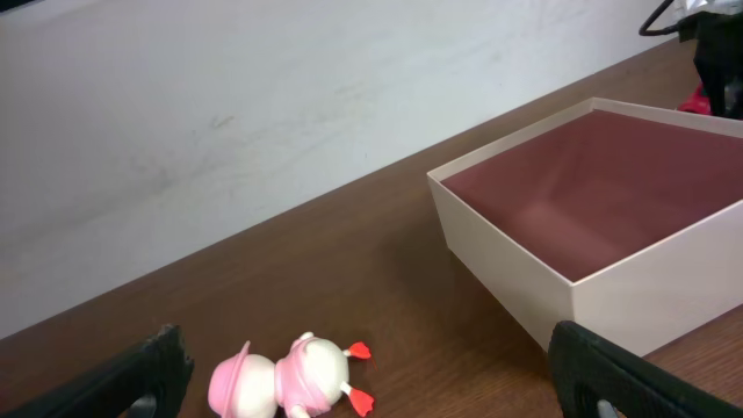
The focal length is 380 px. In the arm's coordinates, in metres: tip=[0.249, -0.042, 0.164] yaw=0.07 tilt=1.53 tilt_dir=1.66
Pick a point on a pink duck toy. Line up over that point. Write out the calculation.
Pink duck toy: at (300, 384)
Where the gripper would land: below the image
Error right in the image ≈ -0.103 m
Error up in the image ≈ 0.108 m
Image right, in the arm's axes = (cos(yaw), sin(yaw)) = (cos(0.07), sin(0.07)) = (0.998, 0.070)
Image up, in the arm's axes = (-sin(yaw), cos(yaw)) = (-0.070, 0.998)
Move = error right · image right + error up · image up = -0.103 · (0.998, 0.070) + 0.108 · (-0.070, 0.998) = (-0.110, 0.101) m
Target = tip + move = (0.249, -0.042) + (-0.110, 0.101) = (0.139, 0.059) m
Length of the move = √((-0.110)² + 0.101²) = 0.149 m
Lined up to begin with (within 0.02 m)? 0.149 ≥ 0.02, so no
